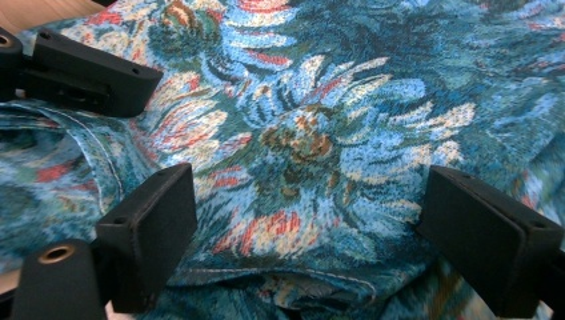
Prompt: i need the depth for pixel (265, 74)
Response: It's roughly 13.0 centimetres from the lens.

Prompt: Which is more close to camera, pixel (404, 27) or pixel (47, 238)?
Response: It looks like pixel (47, 238) is nearer.

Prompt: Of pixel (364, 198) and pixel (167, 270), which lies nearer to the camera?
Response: Should be pixel (167, 270).

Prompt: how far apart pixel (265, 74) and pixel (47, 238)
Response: Roughly 9.9 centimetres in a straight line.

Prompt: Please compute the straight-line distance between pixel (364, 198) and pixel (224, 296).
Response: It comes to 5.8 centimetres.

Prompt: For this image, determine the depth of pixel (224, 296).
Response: Somewhere near 9.4 centimetres.

